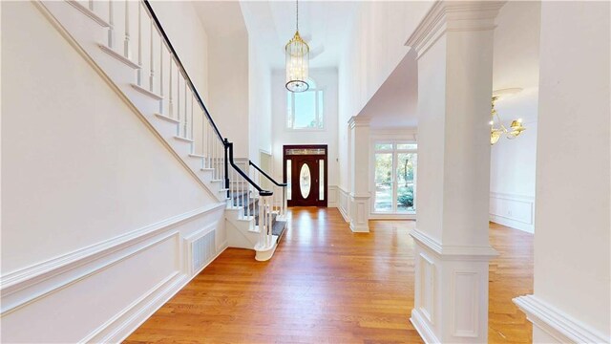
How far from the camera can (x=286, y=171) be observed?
736cm

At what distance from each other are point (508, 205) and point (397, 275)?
4.53 meters

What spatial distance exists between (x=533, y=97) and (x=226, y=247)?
5437 mm

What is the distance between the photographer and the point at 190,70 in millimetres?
4227

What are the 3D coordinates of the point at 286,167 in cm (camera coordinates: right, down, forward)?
(-64, -15, 736)

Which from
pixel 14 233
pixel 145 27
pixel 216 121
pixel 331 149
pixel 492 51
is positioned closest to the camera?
pixel 14 233

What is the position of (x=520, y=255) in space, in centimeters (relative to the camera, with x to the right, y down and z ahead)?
(335, 130, 335)

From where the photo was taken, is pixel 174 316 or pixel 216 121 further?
pixel 216 121

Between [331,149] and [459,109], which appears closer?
[459,109]

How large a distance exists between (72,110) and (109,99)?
0.27m

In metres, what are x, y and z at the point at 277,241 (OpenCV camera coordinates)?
(-0.47, 1.15, 3.59)

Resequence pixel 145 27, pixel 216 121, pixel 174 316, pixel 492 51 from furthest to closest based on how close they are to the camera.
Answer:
pixel 216 121 → pixel 145 27 → pixel 174 316 → pixel 492 51

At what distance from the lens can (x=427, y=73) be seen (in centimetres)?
161

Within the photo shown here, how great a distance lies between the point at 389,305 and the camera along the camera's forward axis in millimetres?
2033

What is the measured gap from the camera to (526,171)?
4828 mm

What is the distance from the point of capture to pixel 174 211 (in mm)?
2184

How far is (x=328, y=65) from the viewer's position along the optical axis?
22.7 feet

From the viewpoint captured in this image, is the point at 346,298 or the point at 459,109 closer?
the point at 459,109

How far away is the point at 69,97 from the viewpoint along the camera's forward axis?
1281 mm

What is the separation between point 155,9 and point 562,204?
4900 mm

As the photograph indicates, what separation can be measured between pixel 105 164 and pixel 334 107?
6543 mm

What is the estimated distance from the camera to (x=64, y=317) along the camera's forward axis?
4.17 ft

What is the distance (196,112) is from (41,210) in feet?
12.4
